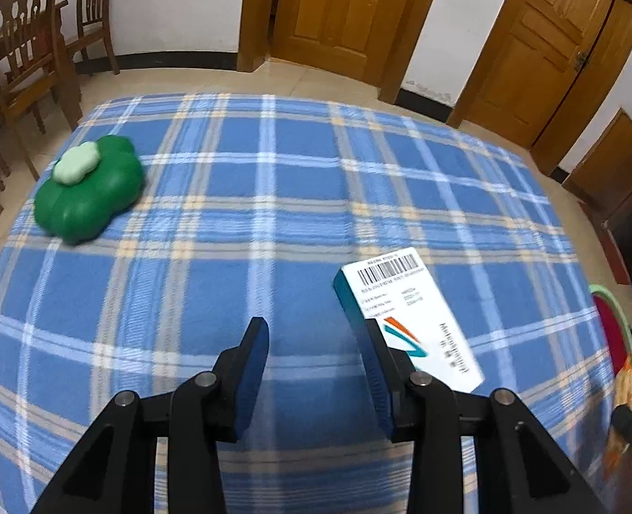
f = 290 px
- distance camera pixel (242, 178)
Give it in millimeters.
- 191 millimetres
- i need the depth for pixel (511, 348)
Give it in millimeters.
- 153 millimetres
- how much deeper in the frame is pixel (459, 75) than pixel (151, 128)
Give it in millimeters.
- 1004 millimetres
- Tell me whether pixel (375, 478) is closer to the camera than pixel (448, 253).
- Yep
- Report the depth value at pixel (403, 82). Give it in millimeters.
- 1350 millimetres
- If I drew a straight line from pixel (403, 82) to pixel (448, 253), how long would it be? Give it in millimeters.
- 1581 millimetres
